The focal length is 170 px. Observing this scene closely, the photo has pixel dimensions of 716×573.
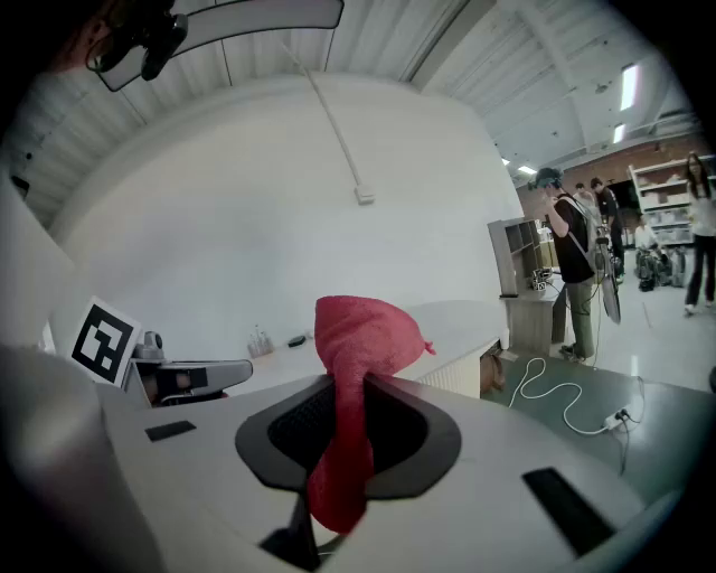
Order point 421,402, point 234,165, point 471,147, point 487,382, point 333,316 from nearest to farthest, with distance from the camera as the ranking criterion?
point 421,402 → point 333,316 → point 234,165 → point 487,382 → point 471,147

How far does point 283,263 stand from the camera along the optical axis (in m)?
0.72

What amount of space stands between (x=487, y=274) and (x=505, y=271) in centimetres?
18.1

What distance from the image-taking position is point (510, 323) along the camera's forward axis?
113.8 centimetres

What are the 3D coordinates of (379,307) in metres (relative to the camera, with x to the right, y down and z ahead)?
(0.016, 0.013, 0.120)

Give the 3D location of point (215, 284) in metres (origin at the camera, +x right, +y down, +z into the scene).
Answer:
(-0.640, -0.021, 0.631)

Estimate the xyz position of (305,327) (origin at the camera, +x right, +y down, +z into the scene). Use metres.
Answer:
(-0.234, 0.172, 0.738)

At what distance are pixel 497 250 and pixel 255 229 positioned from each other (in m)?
1.58

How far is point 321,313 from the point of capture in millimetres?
123

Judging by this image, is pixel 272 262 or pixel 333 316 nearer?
pixel 333 316

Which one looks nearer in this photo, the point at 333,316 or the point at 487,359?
the point at 333,316

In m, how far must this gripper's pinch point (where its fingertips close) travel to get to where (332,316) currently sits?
0.04

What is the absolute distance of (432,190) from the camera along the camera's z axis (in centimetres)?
93.8

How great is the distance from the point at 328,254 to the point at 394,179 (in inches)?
23.42

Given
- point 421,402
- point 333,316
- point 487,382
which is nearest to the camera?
point 421,402

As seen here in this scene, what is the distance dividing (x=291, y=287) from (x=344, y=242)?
1.053 ft

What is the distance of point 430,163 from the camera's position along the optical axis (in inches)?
37.15

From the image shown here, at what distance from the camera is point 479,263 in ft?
3.41

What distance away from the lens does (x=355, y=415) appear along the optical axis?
0.286ft

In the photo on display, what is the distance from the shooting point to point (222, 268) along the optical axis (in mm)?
640

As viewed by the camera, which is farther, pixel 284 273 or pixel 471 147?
pixel 471 147

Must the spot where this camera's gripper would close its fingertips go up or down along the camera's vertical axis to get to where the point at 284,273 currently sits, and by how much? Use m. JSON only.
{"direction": "up", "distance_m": 0.123}

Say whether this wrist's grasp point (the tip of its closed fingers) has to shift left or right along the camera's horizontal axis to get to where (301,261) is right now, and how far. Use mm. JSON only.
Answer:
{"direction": "left", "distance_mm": 247}

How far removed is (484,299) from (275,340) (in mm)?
1341

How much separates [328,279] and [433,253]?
2.031 feet

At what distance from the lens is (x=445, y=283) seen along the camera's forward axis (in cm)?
94.7

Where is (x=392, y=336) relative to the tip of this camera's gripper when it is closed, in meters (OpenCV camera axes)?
(0.030, -0.021, 0.005)
